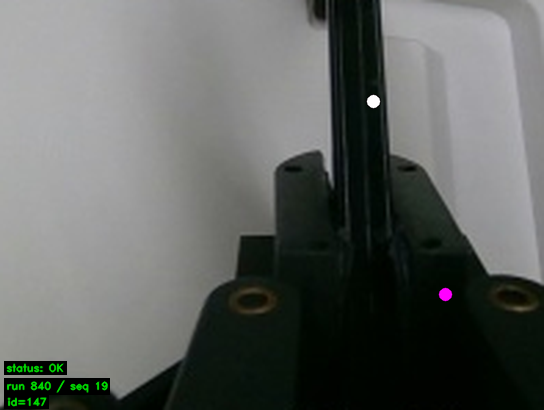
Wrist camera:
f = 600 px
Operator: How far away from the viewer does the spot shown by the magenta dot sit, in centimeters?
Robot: Roughly 7.8 cm.
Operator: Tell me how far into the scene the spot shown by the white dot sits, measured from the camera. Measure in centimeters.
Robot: The spot shown by the white dot sits about 9.2 cm away.
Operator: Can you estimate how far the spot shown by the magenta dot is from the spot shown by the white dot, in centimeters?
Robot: My estimate is 3.2 cm.
